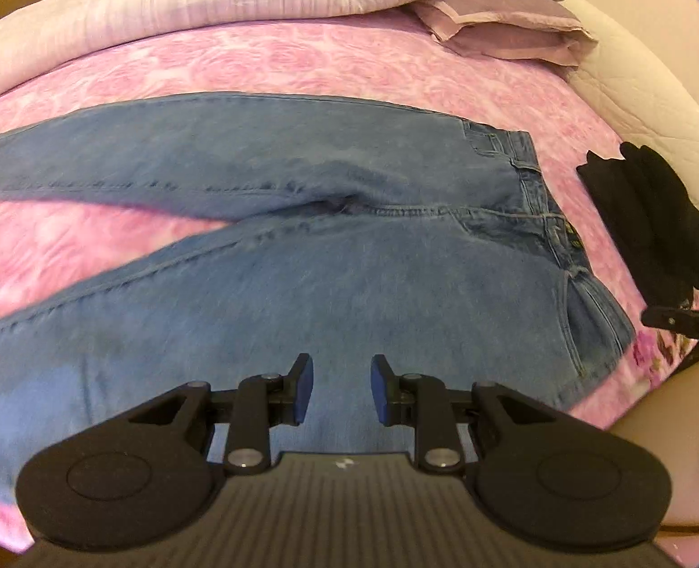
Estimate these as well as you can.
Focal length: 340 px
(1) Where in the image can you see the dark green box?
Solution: This photo doesn't show any dark green box.
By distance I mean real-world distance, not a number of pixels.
(2) For the log: distance between point (68, 406) and point (126, 125)? Round it.
Solution: 0.35 meters
(3) At which pixel can you see the pink rose bedspread, and how far away, in meters?
Solution: (305, 60), 0.46 meters
(4) Report the depth value at point (589, 519). Round it.
Solution: 0.04 meters
